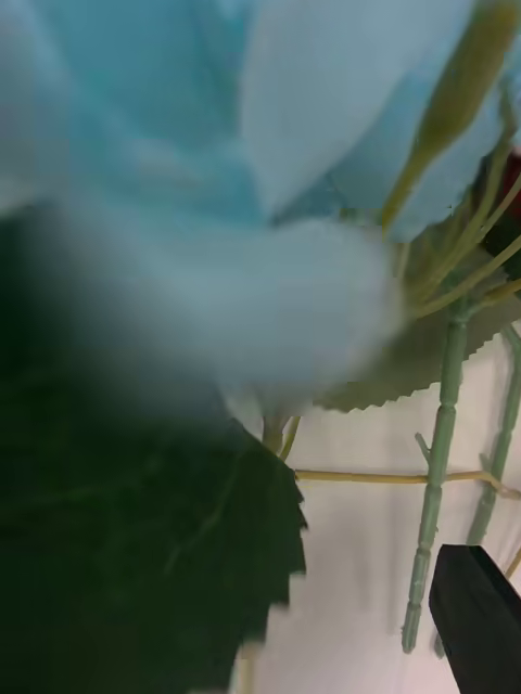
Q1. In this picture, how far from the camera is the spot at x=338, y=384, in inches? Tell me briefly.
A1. Close to 6.6 inches.

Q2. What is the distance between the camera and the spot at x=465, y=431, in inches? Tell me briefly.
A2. It's 7.8 inches away.

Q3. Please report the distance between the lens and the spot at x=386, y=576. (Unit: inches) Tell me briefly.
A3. Somewhere near 8.0 inches.

